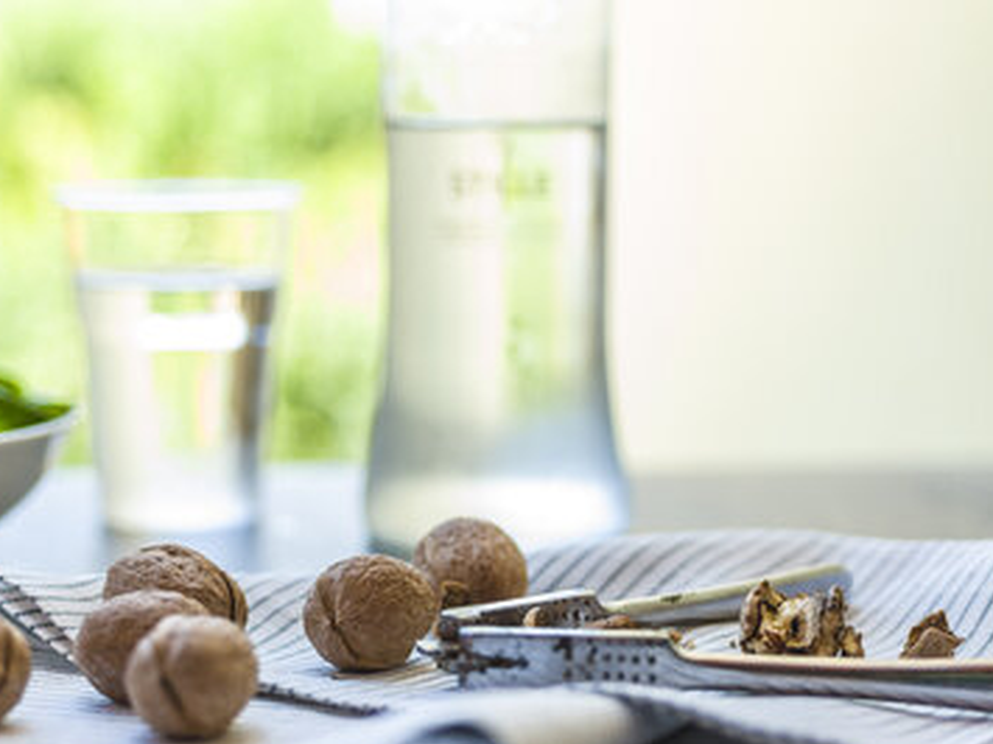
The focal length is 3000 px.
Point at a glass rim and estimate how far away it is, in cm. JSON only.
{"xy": [177, 194], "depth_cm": 101.5}
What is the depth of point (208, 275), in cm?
101.1
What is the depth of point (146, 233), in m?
1.008
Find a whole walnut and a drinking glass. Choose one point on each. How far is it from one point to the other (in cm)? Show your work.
Whole walnut: pixel (177, 580), depth ≈ 79.4 cm
Drinking glass: pixel (177, 342), depth ≈ 100.5 cm
Gap in the image plane ≈ 7.4 cm
Depth gap = 100.5 - 79.4 = 21.1 cm
Distance = √(gap in the image plane² + depth gap²) = √(7.4² + 21.1²) = 22.4 cm
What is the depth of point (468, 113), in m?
0.947
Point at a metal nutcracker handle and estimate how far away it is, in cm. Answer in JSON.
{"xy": [765, 672], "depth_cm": 73.8}
